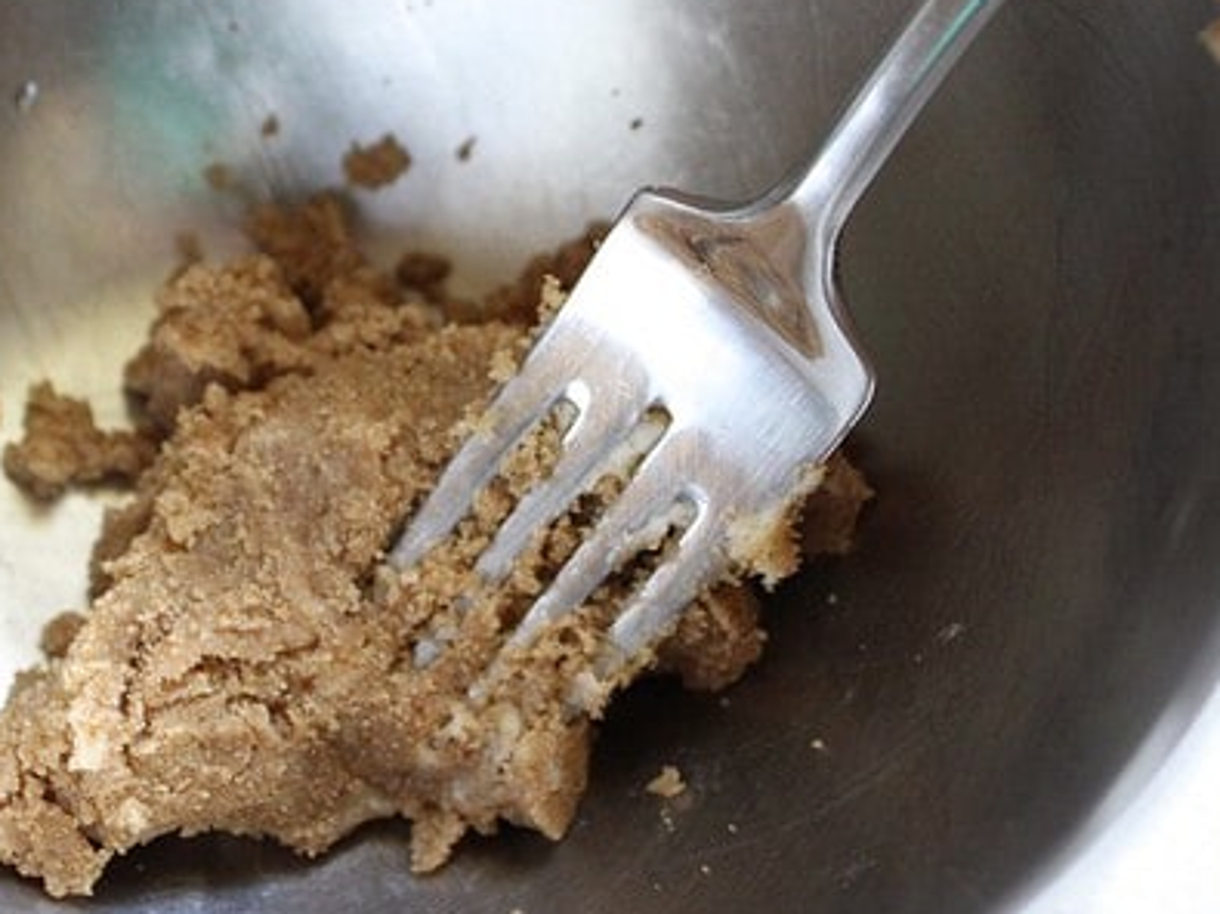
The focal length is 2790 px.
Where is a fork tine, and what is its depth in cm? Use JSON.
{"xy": [480, 455], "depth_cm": 29.3}
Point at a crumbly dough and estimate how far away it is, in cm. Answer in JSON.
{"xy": [304, 591], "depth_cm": 29.3}
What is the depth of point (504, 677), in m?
0.296
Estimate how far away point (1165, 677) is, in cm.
26.9
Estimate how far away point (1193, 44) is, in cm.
27.8
